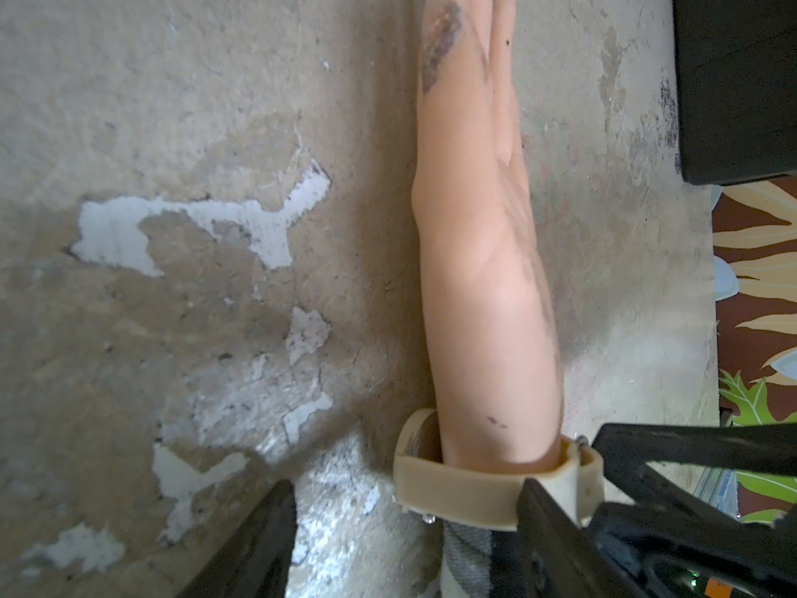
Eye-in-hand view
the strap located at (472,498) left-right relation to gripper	Right
